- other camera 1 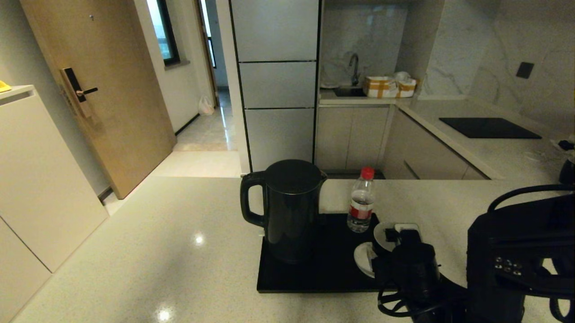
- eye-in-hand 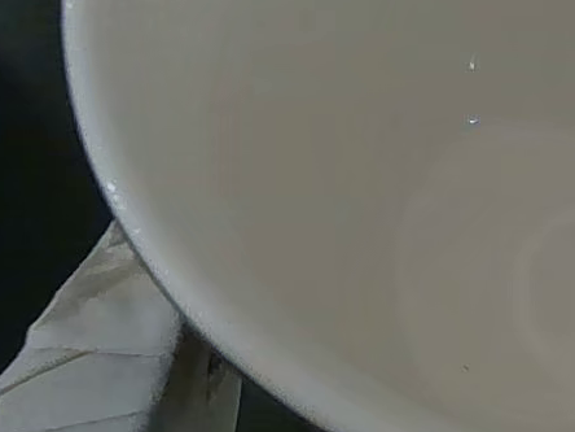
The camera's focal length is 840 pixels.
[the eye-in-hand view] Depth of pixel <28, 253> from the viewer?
20.6 cm
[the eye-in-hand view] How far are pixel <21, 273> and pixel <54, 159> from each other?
2.7 cm
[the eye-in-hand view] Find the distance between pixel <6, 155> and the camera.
21.6 cm
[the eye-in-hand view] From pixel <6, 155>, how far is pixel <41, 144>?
0.8 cm
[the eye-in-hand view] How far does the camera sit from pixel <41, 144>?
21.6 cm
